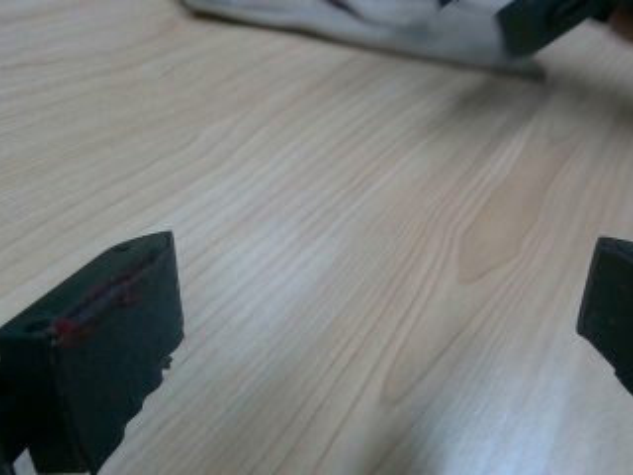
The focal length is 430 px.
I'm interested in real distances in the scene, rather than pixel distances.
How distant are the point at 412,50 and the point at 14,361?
0.284m

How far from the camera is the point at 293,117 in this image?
8.42 inches

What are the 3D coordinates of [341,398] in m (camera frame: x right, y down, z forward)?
(0.007, 0.047, 0.124)

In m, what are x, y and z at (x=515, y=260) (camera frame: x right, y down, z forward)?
(0.081, 0.009, 0.171)

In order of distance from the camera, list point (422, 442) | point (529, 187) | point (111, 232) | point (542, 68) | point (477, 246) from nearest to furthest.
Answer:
point (422, 442)
point (111, 232)
point (477, 246)
point (529, 187)
point (542, 68)

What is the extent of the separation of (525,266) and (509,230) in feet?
0.064

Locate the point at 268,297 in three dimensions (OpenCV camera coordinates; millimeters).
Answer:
(-16, 20, 143)

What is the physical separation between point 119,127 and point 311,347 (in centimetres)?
13.1

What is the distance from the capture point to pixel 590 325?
8.5 cm

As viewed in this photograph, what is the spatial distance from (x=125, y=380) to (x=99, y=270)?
0.018 metres

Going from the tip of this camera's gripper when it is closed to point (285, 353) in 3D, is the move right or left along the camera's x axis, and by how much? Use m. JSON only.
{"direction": "left", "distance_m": 0.026}

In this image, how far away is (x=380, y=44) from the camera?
280mm

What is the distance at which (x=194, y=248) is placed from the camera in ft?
0.502

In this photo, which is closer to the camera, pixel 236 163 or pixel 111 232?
pixel 111 232

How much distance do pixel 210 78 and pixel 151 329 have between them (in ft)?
0.601

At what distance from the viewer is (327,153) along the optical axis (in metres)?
0.199

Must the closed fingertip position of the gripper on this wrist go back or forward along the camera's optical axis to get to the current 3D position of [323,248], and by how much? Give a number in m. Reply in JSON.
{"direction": "forward", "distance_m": 0.049}

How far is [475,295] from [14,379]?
0.456 ft

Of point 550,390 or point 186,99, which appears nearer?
point 550,390

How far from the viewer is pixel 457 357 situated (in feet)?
0.452

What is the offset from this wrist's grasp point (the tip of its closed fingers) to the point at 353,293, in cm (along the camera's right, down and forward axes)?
(-0.4, 1.3, 3.7)

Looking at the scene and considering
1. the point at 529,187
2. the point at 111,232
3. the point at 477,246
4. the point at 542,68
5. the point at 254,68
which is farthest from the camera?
the point at 542,68

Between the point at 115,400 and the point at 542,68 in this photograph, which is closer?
the point at 115,400

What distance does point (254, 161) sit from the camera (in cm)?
18.8

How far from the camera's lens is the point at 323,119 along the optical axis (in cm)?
21.7

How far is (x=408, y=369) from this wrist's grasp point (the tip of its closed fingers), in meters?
0.042

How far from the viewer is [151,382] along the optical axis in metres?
0.077
